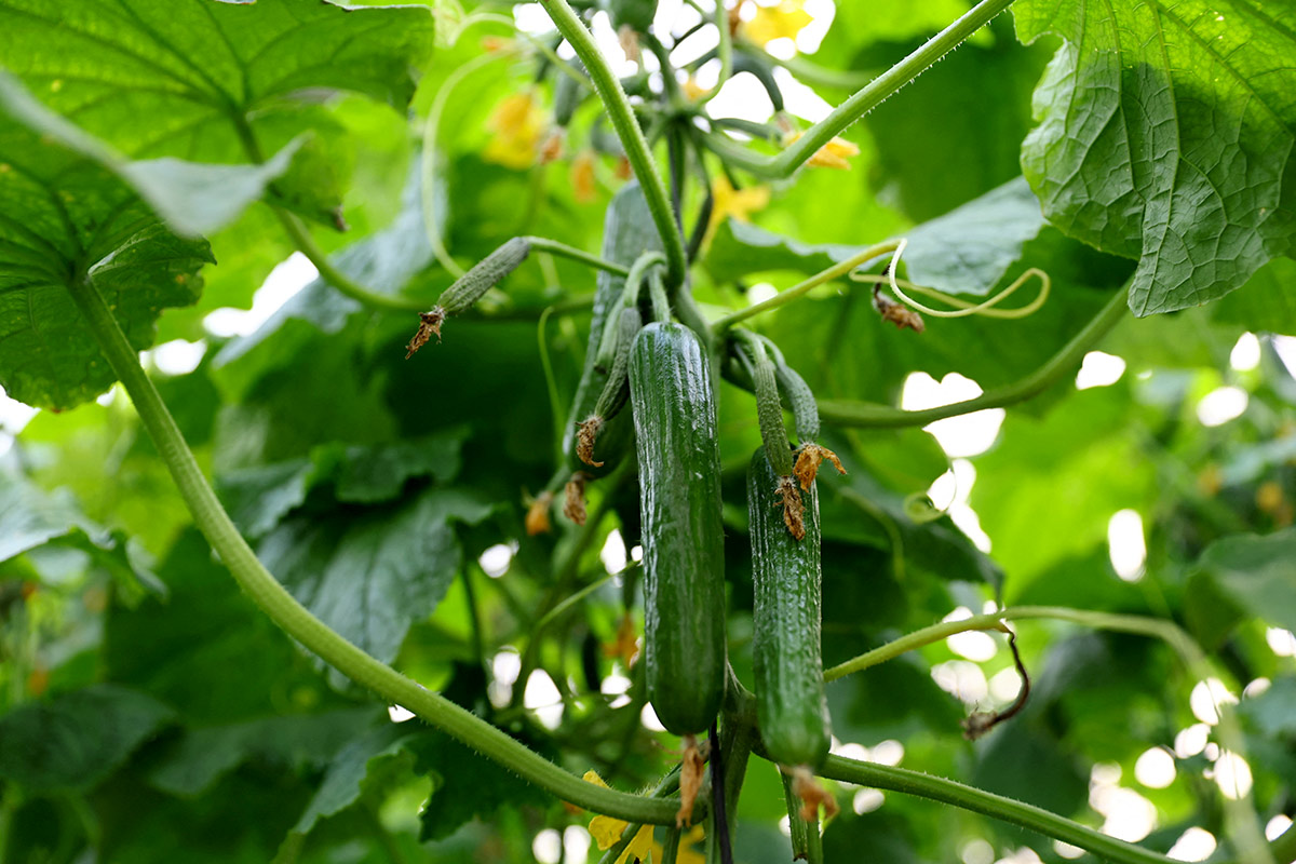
Say the depth of the green leaf at x=927, y=253. Tell me briefly. Somewhere near 655mm.
Which one is closer to the lens, the green stem at x=311, y=623 or the large green leaf at x=341, y=472, in this image? Answer in a sentence. The green stem is nearer.
How far is the hanging cucumber at x=680, y=537 from where the picture was taken? Answer in a sentence. The depth is 471mm.
How far back from the lens is the thin tendril at x=959, y=302? Answer in a sentence. It's about 600mm away.
Could you estimate how far the spot at pixel x=76, y=237 is from the camera? Answer in a sentence. That's 545mm.
The spot at pixel x=104, y=717 is how far from the camera? Tell me briefly. Somewhere near 786mm.
